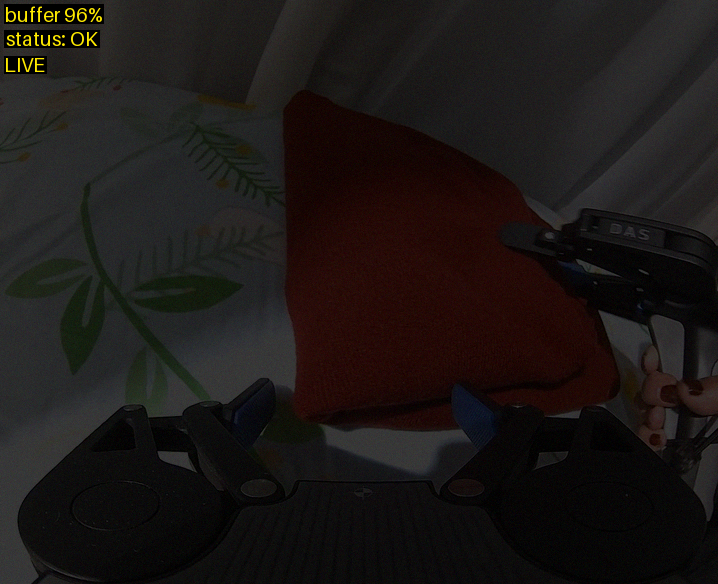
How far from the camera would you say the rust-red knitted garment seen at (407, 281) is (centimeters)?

16.7 cm

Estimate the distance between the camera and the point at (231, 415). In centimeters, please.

9.8 cm

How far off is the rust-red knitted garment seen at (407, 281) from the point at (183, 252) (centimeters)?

12.8 cm

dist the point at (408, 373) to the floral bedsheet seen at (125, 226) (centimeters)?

18.3 cm

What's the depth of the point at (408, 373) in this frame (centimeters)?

13.7 cm

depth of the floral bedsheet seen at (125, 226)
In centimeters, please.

17.9 cm

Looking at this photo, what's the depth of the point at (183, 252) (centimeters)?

18.7 cm

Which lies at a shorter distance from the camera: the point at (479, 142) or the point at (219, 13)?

The point at (219, 13)

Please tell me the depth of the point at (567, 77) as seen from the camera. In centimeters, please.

32.0 cm

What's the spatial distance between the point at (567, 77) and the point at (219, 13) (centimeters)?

39.9 cm

